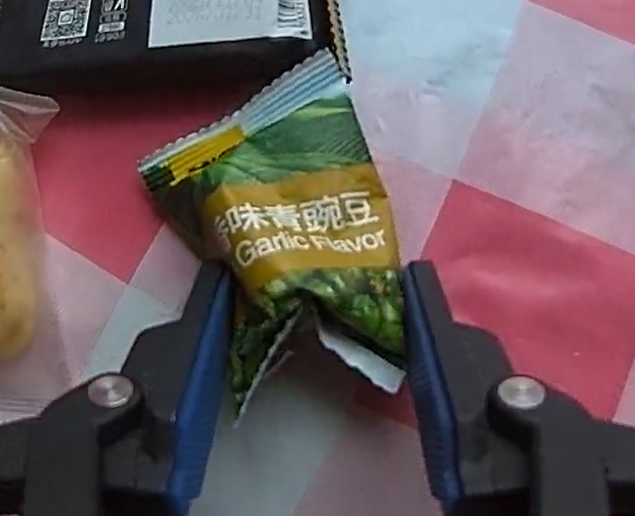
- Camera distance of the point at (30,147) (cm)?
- approx. 14.0 cm
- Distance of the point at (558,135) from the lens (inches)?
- approx. 5.4 in
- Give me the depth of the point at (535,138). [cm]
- approx. 13.6 cm
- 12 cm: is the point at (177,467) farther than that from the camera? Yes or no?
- no
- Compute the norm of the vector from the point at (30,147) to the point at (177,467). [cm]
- approx. 9.8 cm
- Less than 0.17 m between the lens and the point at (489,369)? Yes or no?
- yes
